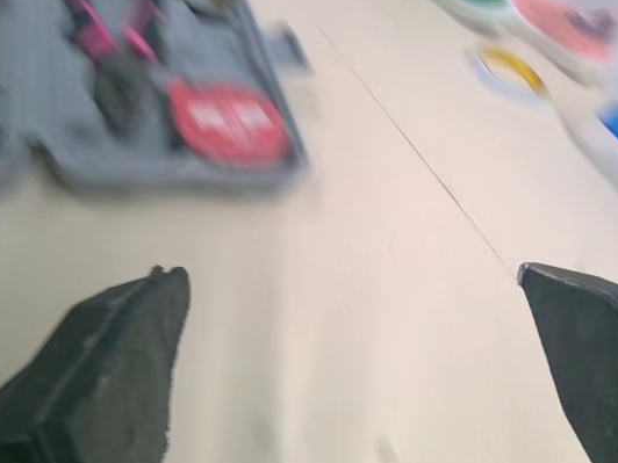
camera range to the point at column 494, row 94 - 0.438 m
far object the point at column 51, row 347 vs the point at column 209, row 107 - the point at column 209, row 107
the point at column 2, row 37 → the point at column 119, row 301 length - 0.212 m
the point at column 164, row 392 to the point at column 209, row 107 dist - 0.176 m
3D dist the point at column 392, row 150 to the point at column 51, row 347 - 0.275 m
